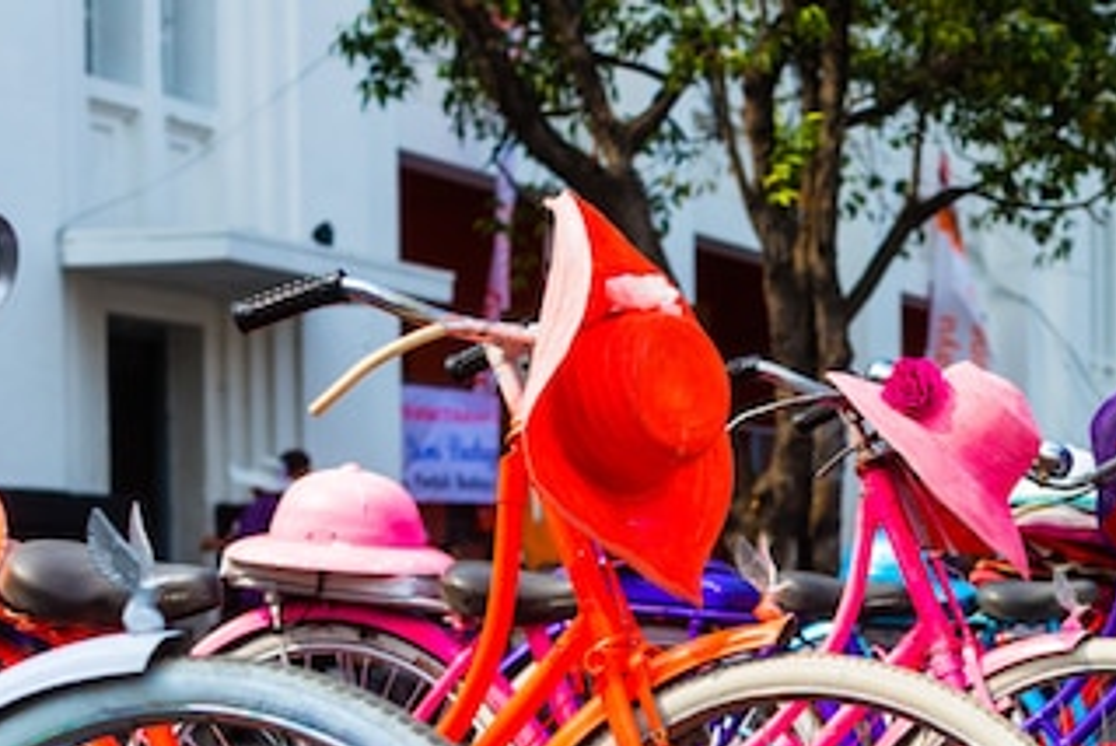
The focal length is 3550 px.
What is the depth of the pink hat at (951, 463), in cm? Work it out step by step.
Edges: (884, 378), (1029, 574)
Real span: about 33.1 cm
Apparent span = sqrt((1029 - 884)^2 + (574 - 378)^2) = 244 px
Depth = focal length * real span / apparent span = 3550 * 33.1 / 244 = 481.6 cm
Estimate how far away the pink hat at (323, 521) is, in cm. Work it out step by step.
Edges: (226, 549), (452, 562)
Real span: about 35.6 cm
Apparent span = sqrt((452 - 226)^2 + (562 - 549)^2) = 226 px
Depth = focal length * real span / apparent span = 3550 * 35.6 / 226 = 559.2 cm
